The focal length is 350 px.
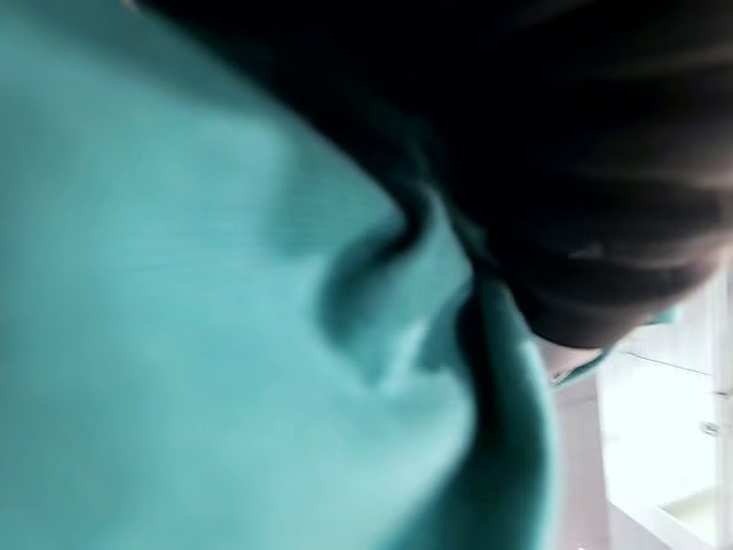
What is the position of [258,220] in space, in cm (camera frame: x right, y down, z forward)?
(-2.4, -1.3, 6.9)

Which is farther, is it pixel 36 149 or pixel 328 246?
pixel 328 246

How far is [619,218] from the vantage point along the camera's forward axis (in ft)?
0.241

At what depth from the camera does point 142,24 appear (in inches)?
2.41

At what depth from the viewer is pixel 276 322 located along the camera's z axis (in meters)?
0.069

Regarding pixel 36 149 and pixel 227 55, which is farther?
pixel 227 55

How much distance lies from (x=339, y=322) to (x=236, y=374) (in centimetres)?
2.2

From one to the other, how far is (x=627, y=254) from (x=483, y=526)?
0.230 ft

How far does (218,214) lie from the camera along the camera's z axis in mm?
66

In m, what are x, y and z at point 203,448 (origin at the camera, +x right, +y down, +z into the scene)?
(-0.029, 0.028, 0.059)

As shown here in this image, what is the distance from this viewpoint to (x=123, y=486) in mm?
52

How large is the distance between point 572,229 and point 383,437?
0.201 ft

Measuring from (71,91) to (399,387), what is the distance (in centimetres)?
7.9

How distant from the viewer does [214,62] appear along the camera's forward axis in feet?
0.225

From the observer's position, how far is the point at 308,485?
0.066 m

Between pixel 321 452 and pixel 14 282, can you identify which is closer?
pixel 14 282

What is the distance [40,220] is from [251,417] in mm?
44

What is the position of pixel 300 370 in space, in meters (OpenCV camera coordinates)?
(-0.015, 0.017, 0.070)

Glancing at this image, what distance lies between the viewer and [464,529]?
82 mm

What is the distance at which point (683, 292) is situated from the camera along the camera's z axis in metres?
0.084

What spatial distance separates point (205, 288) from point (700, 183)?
0.311 feet
